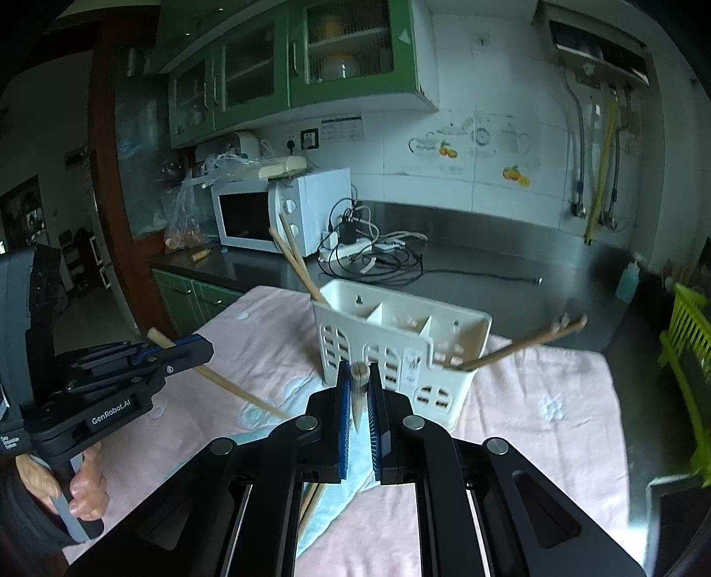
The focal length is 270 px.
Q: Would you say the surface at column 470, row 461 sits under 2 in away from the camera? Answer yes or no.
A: No
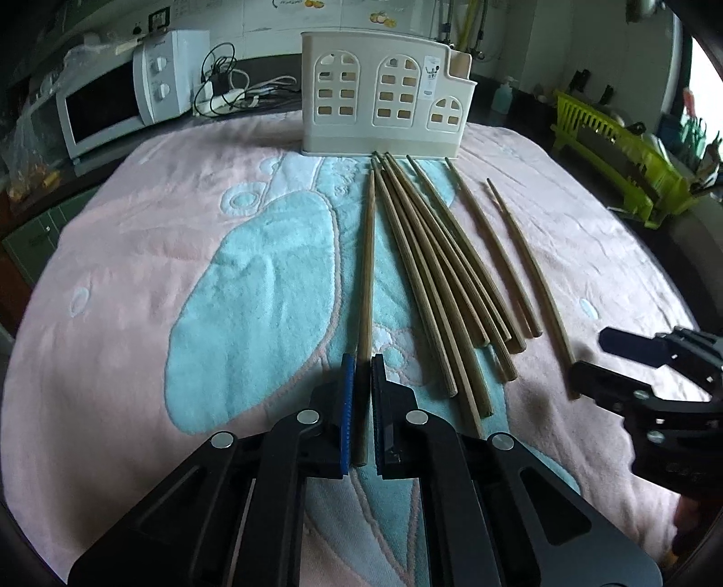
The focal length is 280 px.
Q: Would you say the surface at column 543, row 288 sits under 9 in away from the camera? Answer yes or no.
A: Yes
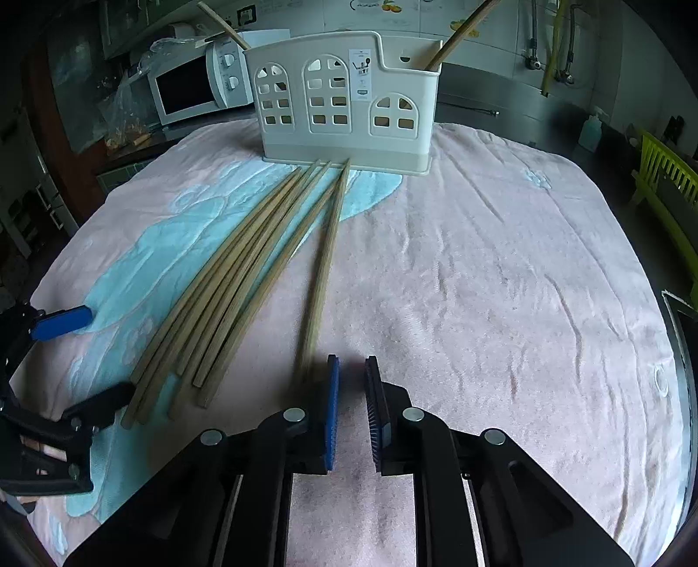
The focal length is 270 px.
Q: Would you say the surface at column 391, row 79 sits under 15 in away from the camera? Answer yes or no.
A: Yes
